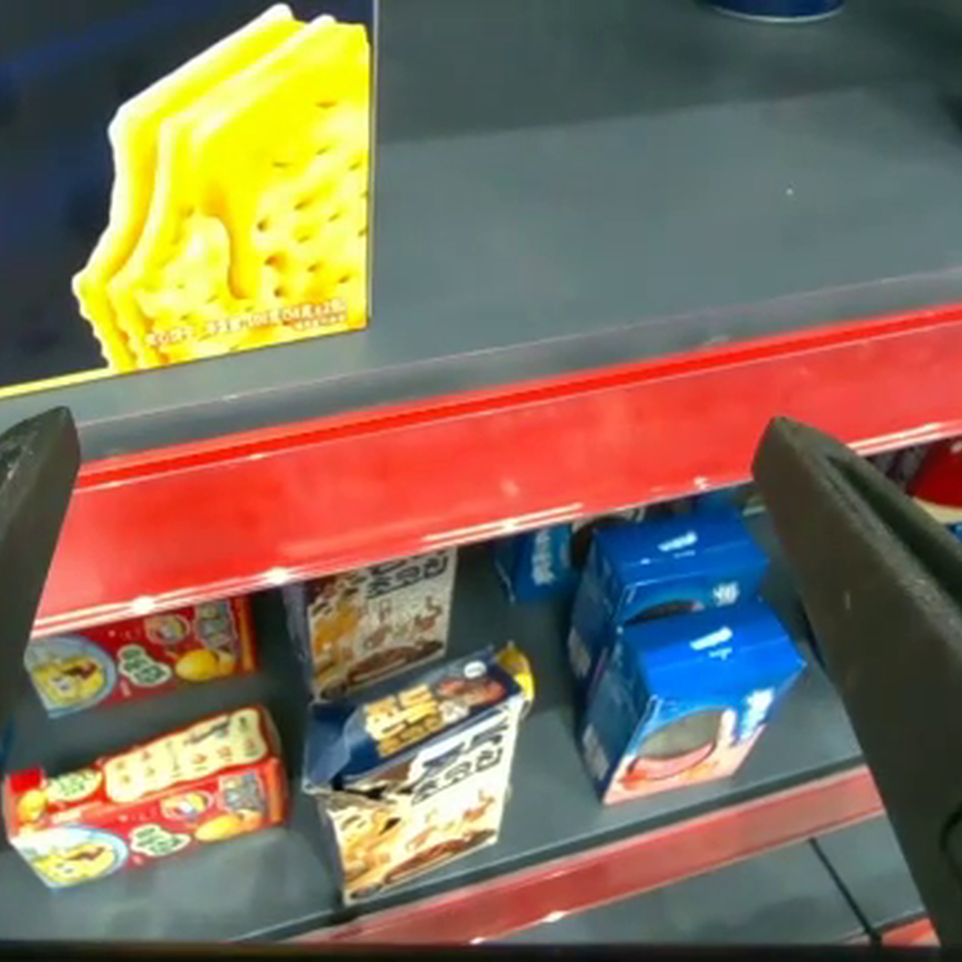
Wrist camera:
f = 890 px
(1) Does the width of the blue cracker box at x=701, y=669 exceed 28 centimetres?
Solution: nope
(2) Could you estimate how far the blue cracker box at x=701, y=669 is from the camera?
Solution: around 49.1 centimetres
